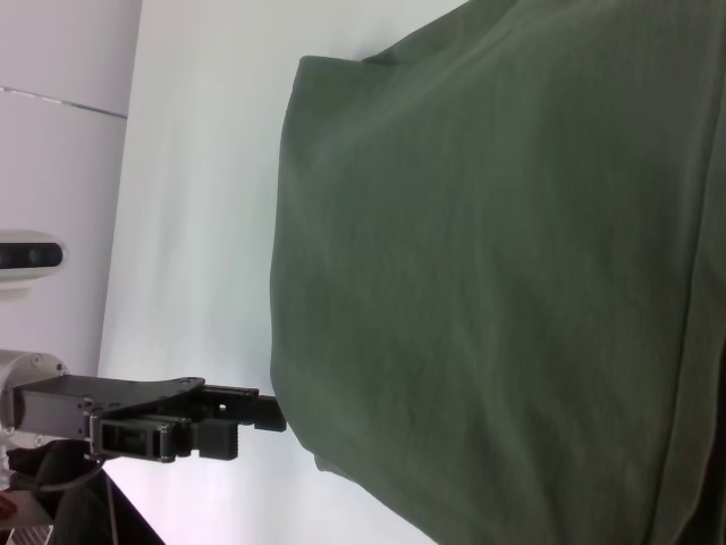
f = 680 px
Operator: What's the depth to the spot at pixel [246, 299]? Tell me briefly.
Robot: Estimated at 50.4 centimeters.
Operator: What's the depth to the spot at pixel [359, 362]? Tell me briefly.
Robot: Estimated at 35.0 centimeters.
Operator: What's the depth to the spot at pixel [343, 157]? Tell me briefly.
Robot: Estimated at 37.9 centimeters.
